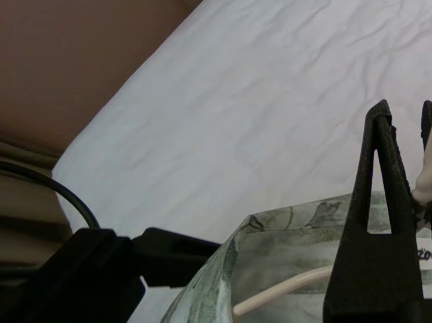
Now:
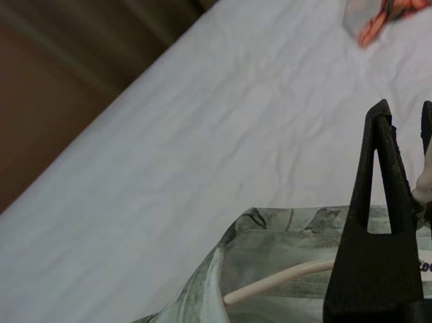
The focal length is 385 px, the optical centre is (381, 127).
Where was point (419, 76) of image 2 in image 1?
out of view
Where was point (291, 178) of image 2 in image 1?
[380, 89]
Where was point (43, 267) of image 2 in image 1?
[135, 161]
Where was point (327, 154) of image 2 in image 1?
[423, 64]
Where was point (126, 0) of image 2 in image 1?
out of view
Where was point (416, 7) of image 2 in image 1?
out of view
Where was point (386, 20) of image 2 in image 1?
out of view
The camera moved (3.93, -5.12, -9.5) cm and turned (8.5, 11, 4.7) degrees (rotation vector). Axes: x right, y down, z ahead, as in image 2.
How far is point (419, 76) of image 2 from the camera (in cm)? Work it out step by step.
Same point in image 1: out of view, so can't triangulate
Depth by eye: about 68.3 cm
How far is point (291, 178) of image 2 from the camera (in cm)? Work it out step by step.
Same point in image 1: (380, 89)
Lens distortion: small
With the camera's turn undone = (380, 89) rotated by (-8.5, -11, -4.7) degrees = (304, 149)
Shift in y = 149 - 178 = -29 px
Pixels from centre = 149 - 127 = 22 px
Depth = (focal length * move down - pixels from centre * move ahead) / shift = (385 * (-5.12) - 22 * (-9.5)) / (-29) = (-1971.2 - (-209)) / (-29) = -1762.2 / (-29) = 60.8 cm
